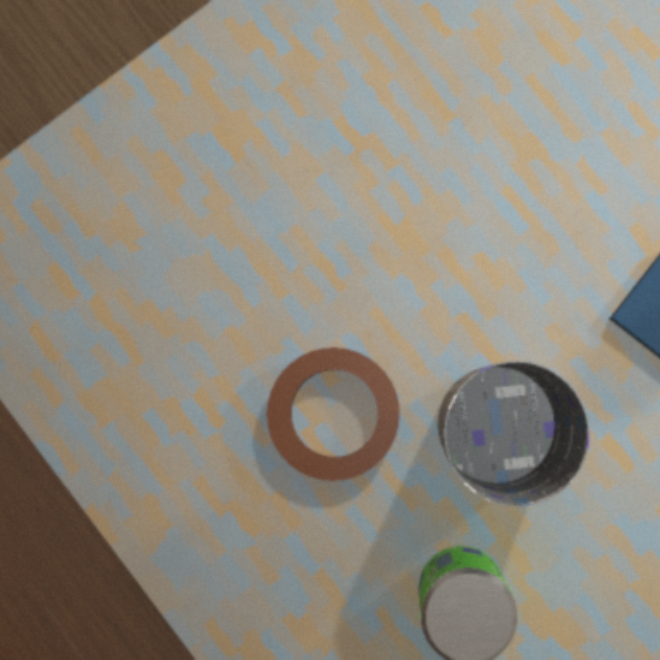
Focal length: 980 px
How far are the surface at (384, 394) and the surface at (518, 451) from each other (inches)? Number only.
5.1

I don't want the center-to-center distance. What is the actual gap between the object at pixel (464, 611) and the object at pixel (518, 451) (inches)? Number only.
2.2

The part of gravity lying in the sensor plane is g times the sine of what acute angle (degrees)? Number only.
5

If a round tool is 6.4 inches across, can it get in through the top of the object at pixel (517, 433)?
No

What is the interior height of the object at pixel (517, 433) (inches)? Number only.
6.1

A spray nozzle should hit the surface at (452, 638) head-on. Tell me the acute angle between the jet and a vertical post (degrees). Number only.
0

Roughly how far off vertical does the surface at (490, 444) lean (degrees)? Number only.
90

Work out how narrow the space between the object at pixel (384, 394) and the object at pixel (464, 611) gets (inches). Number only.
3.7

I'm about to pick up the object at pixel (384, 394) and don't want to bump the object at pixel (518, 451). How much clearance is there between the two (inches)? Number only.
1.3

